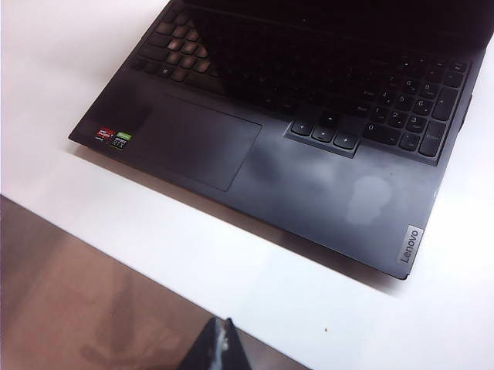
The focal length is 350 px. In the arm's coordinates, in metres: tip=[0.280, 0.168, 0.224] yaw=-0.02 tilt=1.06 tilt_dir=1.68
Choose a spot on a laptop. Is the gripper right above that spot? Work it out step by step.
Laptop: at (309, 177)
Spot straight below the gripper: (298, 355)
Error right in the picture: about 0.018 m
Error up in the picture: about 0.134 m
Picture right, in the arm's axes = (cos(yaw), sin(yaw)) = (cos(-0.02), sin(-0.02)) = (1.000, -0.020)
Picture up, in the arm's axes = (-sin(yaw), cos(yaw)) = (0.020, 1.000)
Move = error right * picture right + error up * picture up = 0.018 * (1.000, -0.020) + 0.134 * (0.020, 1.000) = (0.021, 0.134) m
New position = tip + move = (0.280, 0.168) + (0.021, 0.134) = (0.301, 0.302) m
Length of the move = sqrt(0.021^2 + 0.134^2) = 0.136 m
Lined up (within 0.02 m)? 0.136 >= 0.02, so no
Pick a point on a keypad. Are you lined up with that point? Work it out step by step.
Keypad: at (413, 103)
Spot straight below the gripper: (298, 355)
Error right in the picture: about 0.114 m
Error up in the picture: about 0.202 m
Picture right, in the arm's axes = (cos(yaw), sin(yaw)) = (cos(-0.02), sin(-0.02)) = (1.000, -0.020)
Picture up, in the arm's axes = (-sin(yaw), cos(yaw)) = (0.020, 1.000)
Move = error right * picture right + error up * picture up = 0.114 * (1.000, -0.020) + 0.202 * (0.020, 1.000) = (0.118, 0.200) m
New position = tip + move = (0.280, 0.168) + (0.118, 0.200) = (0.398, 0.368) m
Length of the move = sqrt(0.118^2 + 0.200^2) = 0.232 m
Lined up (within 0.02 m)? 0.232 >= 0.02, so no
